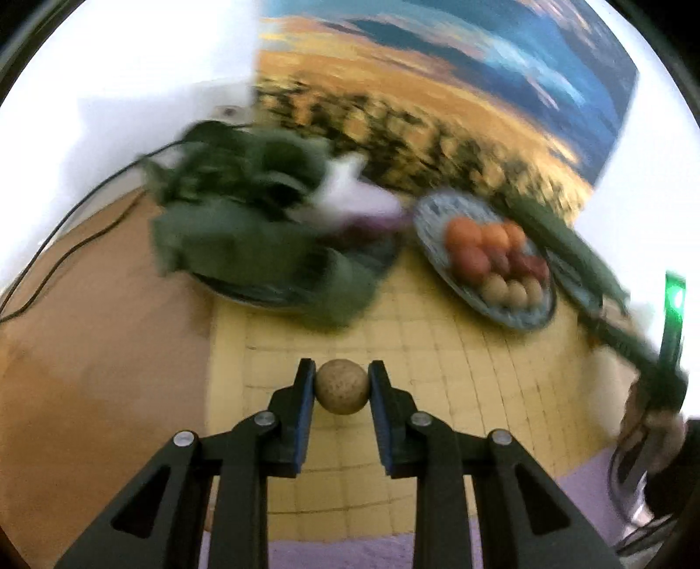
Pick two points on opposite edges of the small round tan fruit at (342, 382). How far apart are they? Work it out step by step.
Physical span ~ 2.4 cm
Edge pixels: (342, 358), (342, 415)
Span in the image = 415 - 358 = 57 px
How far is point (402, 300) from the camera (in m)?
0.185
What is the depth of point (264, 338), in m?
0.149
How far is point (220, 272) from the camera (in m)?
0.119
